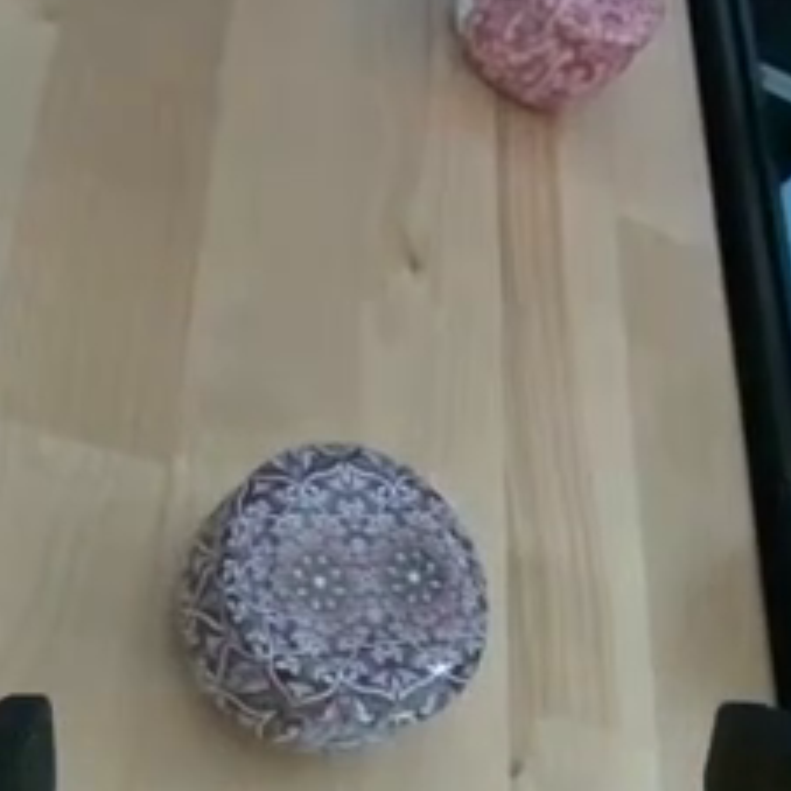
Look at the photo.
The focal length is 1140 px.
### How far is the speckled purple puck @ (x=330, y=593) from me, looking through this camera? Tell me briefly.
Seen from the camera, the speckled purple puck @ (x=330, y=593) lies at a depth of 23.1 cm.

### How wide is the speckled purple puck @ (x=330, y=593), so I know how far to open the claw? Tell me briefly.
A grasp on the speckled purple puck @ (x=330, y=593) requires a jaw opening of about 6.7 cm.

